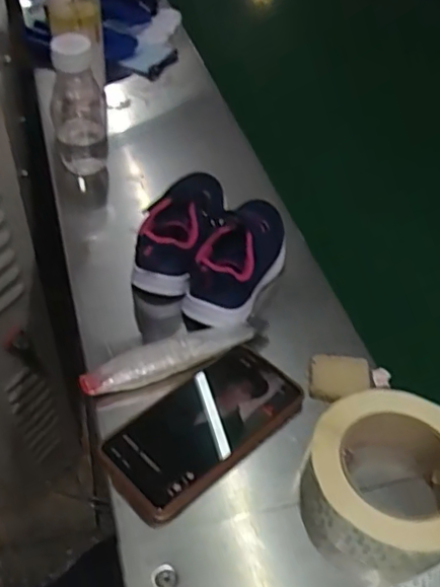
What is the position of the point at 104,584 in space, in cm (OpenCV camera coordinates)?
(-9.3, 23.4, 43.2)

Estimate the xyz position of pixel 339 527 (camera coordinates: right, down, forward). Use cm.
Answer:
(7.7, 15.6, 37.5)

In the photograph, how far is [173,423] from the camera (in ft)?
1.429

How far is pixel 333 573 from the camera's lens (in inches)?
15.28

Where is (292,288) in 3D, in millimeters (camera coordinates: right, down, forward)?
(65, 0, 564)

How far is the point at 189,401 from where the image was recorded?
1.465ft

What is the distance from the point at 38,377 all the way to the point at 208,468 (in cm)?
54.3

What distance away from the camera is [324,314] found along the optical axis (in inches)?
21.95

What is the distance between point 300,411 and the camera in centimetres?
47.1

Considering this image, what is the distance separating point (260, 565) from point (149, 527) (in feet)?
0.265

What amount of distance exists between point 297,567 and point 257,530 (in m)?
0.035

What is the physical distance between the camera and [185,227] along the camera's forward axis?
0.537 metres

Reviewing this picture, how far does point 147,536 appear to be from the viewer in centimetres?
38.7

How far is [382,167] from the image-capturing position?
1134 millimetres

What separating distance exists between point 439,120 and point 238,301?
75.4 cm

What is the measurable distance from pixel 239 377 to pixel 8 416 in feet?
1.731

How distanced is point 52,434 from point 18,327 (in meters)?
0.305

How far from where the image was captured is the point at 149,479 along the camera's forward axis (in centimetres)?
40.1
